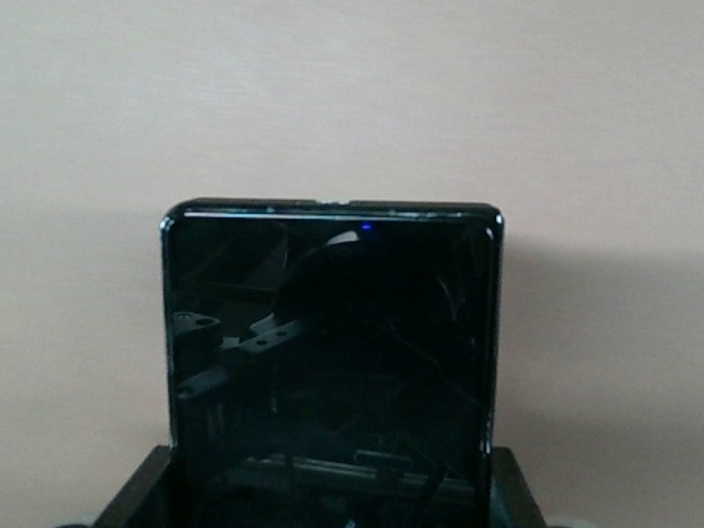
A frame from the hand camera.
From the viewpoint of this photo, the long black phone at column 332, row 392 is 12.9cm away.
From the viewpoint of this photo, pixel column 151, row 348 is 20.8cm away.
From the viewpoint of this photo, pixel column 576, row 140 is 19.2cm away.
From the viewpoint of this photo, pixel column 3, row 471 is 21.7cm away.
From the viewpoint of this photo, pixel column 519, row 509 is 12.3cm away.
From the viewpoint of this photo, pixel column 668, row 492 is 20.8cm away.
